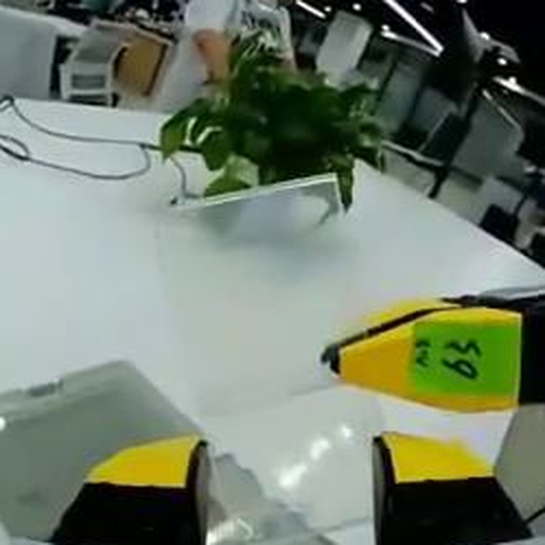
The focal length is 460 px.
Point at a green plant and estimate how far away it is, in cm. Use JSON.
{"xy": [279, 123], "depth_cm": 65.3}
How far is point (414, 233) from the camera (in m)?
1.217
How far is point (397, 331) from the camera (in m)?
0.112
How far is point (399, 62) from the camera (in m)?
5.022
